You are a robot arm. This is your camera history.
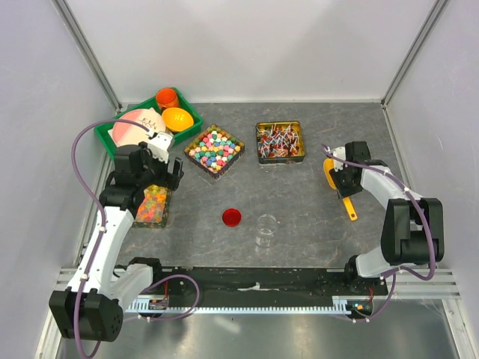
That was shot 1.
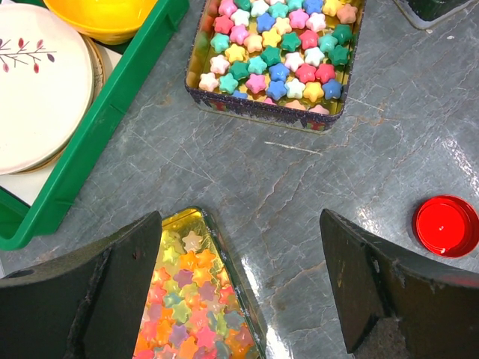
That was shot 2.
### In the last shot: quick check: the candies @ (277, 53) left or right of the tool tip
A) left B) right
B

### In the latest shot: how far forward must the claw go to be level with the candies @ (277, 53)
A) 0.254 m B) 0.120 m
A

